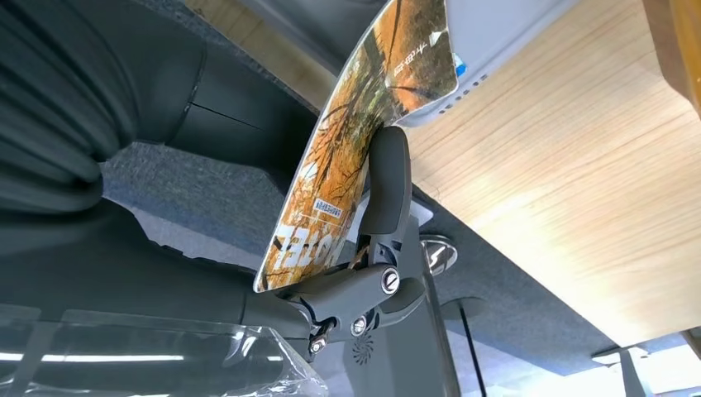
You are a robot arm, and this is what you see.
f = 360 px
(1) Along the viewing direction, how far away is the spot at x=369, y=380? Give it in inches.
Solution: 39.3 inches
